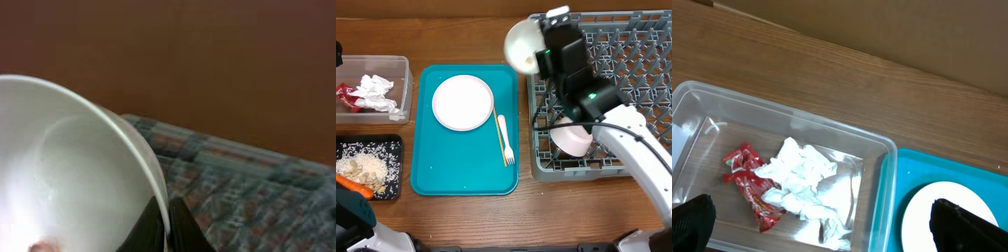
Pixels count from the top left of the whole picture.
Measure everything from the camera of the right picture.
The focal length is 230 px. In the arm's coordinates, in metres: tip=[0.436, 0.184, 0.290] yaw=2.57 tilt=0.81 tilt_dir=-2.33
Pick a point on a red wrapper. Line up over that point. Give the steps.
Red wrapper: pixel (749, 185)
Spot straight below the gripper: (789, 206)
Error right in the picture ≈ -0.058 m
Error up in the picture ≈ 0.028 m
Picture right, in the arm's axes = (cos(yaw), sin(yaw)) = (cos(2.57), sin(2.57)) = (-0.841, 0.541)
Picture up, in the arm's axes = (-sin(yaw), cos(yaw)) = (-0.541, -0.841)
Move = error right · picture right + error up · picture up = -0.058 · (-0.841, 0.541) + 0.028 · (-0.541, -0.841) = (0.034, -0.055) m
New position = tip + move = (0.436, 0.184) + (0.034, -0.055) = (0.470, 0.129) m
Distance to move = √(0.034² + (-0.055)²) = 0.065 m
Lined up before moving (within 0.02 m)? 0.065 ≥ 0.02, so no
